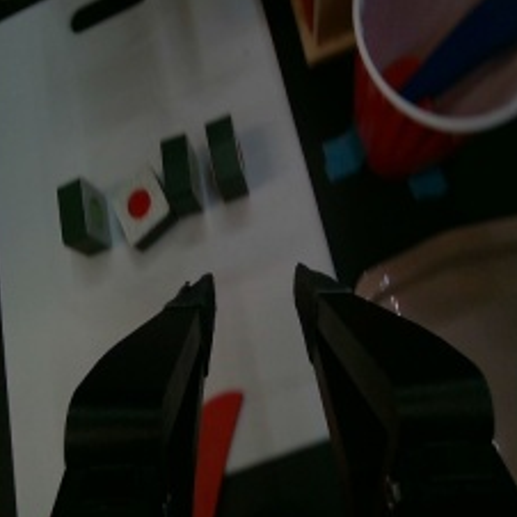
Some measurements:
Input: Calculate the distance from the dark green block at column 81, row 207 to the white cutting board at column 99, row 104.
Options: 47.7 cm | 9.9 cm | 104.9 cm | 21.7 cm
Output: 9.9 cm
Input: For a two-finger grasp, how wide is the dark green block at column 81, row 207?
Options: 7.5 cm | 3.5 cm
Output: 3.5 cm
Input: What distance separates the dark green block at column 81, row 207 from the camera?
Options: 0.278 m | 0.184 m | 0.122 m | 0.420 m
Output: 0.278 m
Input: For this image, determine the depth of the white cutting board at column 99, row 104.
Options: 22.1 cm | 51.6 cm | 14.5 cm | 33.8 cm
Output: 33.8 cm
